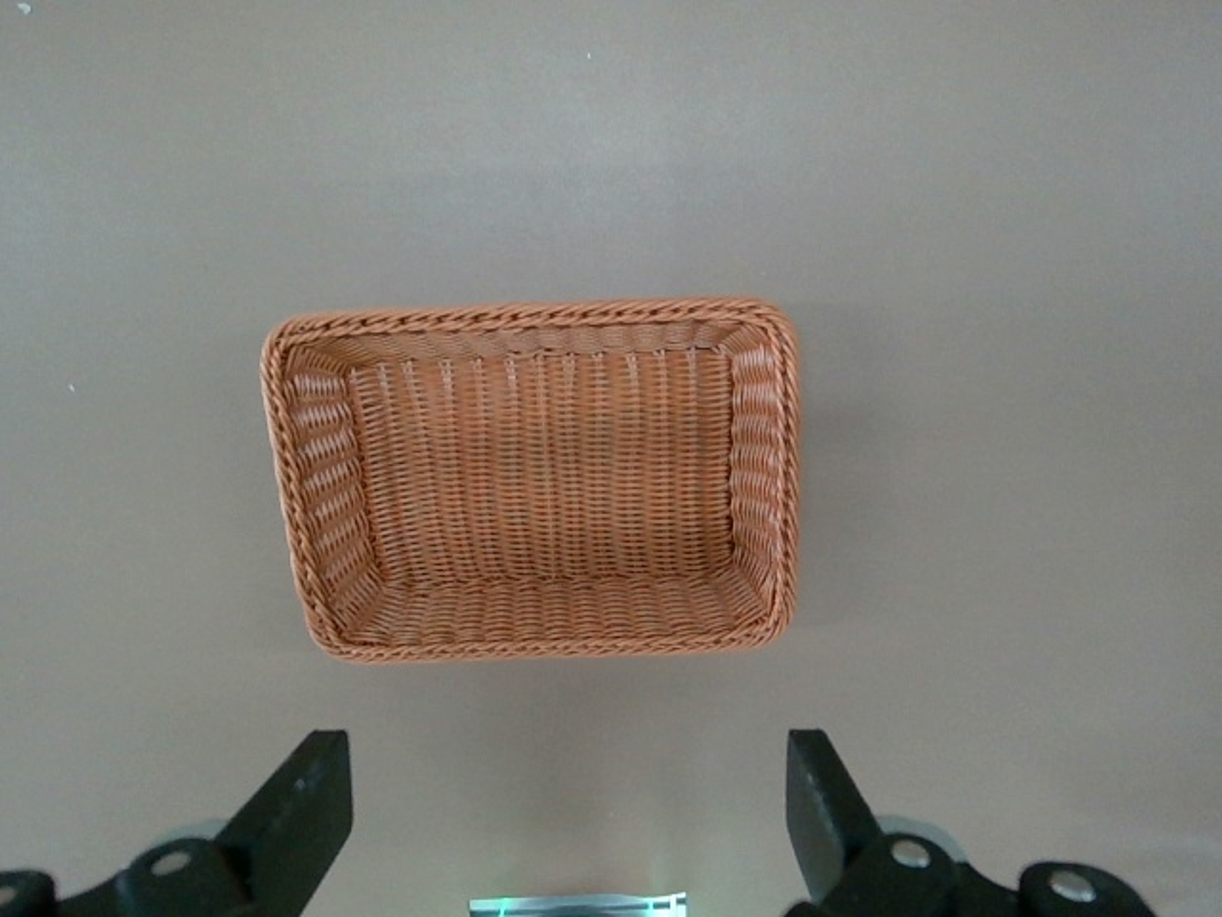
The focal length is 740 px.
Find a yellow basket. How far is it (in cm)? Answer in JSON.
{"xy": [524, 478], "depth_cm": 54.8}
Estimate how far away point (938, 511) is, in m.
0.56
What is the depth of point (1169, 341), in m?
0.53
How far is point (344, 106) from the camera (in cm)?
48.4
